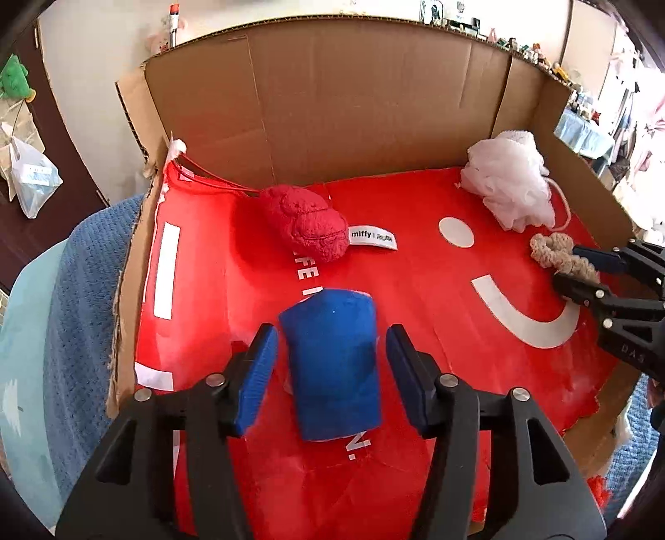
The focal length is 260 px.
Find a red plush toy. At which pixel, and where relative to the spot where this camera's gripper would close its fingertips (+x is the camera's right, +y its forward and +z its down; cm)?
(307, 222), offset (-1.3, 1.6, -5.9)

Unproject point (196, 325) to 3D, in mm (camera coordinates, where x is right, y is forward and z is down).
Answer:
(-67, 113, 30)

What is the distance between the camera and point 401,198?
195 mm

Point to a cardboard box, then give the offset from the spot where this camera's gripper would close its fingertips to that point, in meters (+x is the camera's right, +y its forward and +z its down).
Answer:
[333, 104], offset (0.003, 0.019, -0.144)

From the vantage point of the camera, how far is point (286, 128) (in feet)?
0.514

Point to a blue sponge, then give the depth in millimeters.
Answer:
(333, 365), 114 millimeters

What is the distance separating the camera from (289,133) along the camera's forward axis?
16.0cm

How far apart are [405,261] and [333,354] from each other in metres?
0.080

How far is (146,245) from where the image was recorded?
101 millimetres

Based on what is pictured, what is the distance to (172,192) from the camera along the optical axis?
136mm

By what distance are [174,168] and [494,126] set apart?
276mm

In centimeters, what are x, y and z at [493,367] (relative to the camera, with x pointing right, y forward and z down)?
(9.6, 12.0, 6.1)

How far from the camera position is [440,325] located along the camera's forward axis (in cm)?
13.7

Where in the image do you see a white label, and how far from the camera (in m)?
[371,238], 0.162 m

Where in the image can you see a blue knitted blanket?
(82, 332)

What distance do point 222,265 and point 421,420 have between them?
0.127m

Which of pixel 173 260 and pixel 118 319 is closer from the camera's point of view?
pixel 118 319

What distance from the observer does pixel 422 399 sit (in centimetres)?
7.0

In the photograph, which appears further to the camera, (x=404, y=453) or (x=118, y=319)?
(x=404, y=453)

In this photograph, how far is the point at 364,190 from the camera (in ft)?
0.654

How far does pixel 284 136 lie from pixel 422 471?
221 mm

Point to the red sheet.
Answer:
[415,266]

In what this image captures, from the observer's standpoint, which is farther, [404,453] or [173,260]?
[173,260]
